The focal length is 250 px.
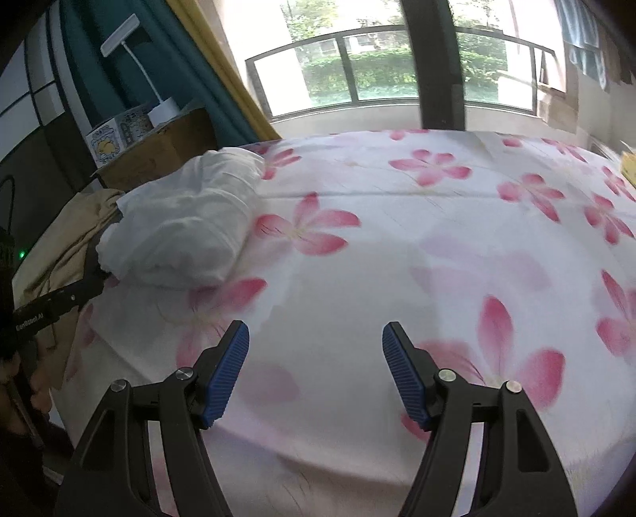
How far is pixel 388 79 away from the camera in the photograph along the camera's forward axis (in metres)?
1.358

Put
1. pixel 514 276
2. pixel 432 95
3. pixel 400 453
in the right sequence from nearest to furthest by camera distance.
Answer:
pixel 400 453 → pixel 514 276 → pixel 432 95

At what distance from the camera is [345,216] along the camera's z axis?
0.756 feet

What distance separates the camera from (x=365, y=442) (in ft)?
0.324

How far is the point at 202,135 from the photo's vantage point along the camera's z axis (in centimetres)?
44.6

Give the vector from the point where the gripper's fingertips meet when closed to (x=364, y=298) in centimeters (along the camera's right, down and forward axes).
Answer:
(3.1, -1.4, 3.3)

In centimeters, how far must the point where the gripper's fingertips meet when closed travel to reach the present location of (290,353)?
3.2

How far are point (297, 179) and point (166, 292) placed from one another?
21.3 centimetres

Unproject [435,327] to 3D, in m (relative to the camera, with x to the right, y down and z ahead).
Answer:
(0.072, 0.038, 0.133)

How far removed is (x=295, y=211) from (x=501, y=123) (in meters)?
1.919

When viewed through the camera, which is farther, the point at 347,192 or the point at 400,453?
the point at 347,192

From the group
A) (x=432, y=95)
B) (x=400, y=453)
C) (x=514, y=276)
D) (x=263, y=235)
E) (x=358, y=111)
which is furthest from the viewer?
(x=358, y=111)

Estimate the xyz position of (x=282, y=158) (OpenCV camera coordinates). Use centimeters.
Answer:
(-5.7, -17.6, 38.0)

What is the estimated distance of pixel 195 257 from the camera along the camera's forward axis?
0.188m

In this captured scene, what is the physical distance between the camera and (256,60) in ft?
4.620

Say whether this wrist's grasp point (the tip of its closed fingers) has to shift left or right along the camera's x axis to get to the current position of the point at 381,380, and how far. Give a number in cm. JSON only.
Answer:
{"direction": "right", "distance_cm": 3.5}

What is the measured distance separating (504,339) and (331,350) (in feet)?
0.358

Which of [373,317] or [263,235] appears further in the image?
[263,235]

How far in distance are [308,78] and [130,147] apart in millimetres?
1684

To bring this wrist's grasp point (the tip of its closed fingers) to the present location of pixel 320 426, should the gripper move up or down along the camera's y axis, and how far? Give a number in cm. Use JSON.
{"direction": "down", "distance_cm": 5.1}

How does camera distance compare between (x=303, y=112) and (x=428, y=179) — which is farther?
(x=303, y=112)

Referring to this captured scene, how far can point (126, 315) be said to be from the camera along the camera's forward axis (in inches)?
8.19

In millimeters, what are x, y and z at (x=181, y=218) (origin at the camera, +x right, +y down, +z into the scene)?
(-120, -41, 192)

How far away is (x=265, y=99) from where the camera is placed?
1.672 metres

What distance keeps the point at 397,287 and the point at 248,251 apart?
0.140m

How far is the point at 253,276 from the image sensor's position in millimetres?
204

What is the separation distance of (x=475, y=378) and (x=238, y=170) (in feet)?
0.856
